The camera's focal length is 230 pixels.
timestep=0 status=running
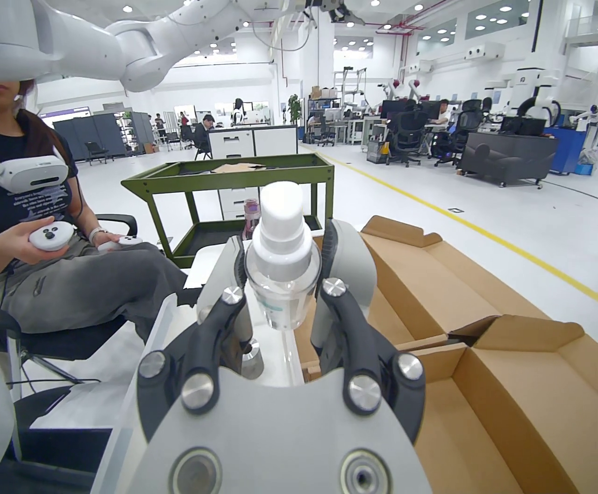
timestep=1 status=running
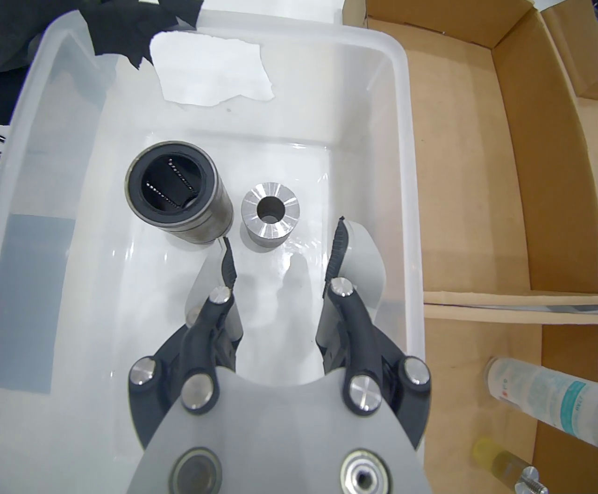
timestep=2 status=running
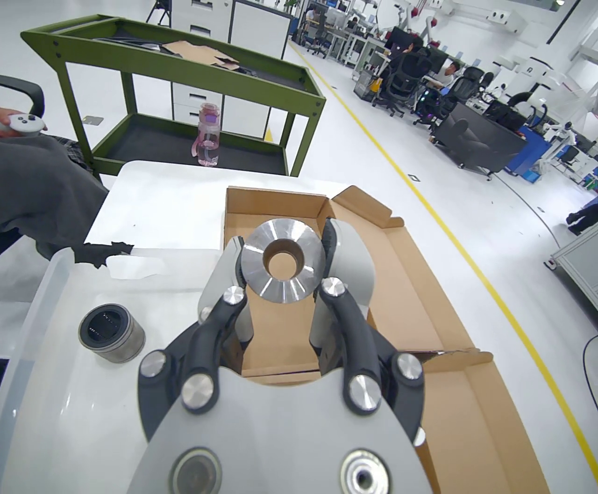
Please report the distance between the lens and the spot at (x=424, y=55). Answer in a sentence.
The spot at (x=424, y=55) sits 3.198 m from the camera.

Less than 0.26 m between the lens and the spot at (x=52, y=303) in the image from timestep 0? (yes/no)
no

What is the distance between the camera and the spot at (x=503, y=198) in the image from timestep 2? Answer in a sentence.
In camera coordinates, the spot at (x=503, y=198) in the image from timestep 2 has a depth of 2.866 m.

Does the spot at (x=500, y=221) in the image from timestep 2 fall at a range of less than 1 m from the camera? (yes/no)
no

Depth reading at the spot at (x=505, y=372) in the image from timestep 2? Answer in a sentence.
The spot at (x=505, y=372) in the image from timestep 2 sits 1.087 m from the camera.

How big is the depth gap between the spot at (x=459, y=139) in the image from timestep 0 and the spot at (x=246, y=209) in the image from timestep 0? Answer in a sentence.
Taking the spot at (x=246, y=209) in the image from timestep 0 as the reference, the spot at (x=459, y=139) in the image from timestep 0 is farther away by 2.657 m.

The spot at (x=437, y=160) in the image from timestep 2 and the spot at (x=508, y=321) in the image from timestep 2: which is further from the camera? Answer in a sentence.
Of the spot at (x=437, y=160) in the image from timestep 2 and the spot at (x=508, y=321) in the image from timestep 2, the one with the larger depth is the spot at (x=437, y=160) in the image from timestep 2.

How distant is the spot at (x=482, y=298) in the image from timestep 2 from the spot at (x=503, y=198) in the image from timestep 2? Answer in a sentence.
The spot at (x=482, y=298) in the image from timestep 2 lies at a distance from the spot at (x=503, y=198) in the image from timestep 2 of about 2.356 m.

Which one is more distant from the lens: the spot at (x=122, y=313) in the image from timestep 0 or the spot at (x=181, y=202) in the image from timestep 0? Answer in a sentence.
Of the spot at (x=122, y=313) in the image from timestep 0 and the spot at (x=181, y=202) in the image from timestep 0, the one sitting further away is the spot at (x=181, y=202) in the image from timestep 0.

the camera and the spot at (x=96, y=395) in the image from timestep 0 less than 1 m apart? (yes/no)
yes

